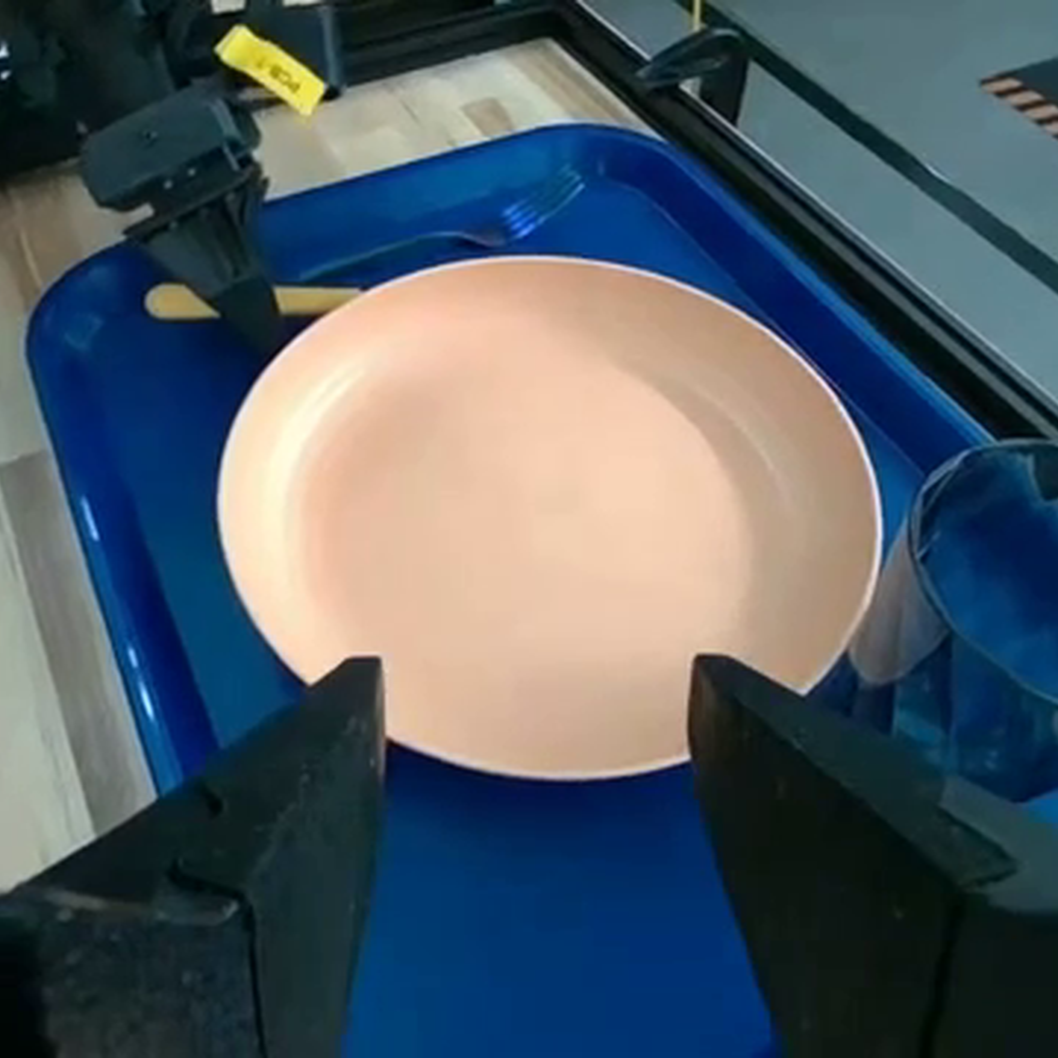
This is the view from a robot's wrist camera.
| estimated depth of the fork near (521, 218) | 514 mm. |
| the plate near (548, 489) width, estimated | 251 mm. |
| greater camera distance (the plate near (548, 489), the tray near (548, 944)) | The plate. |
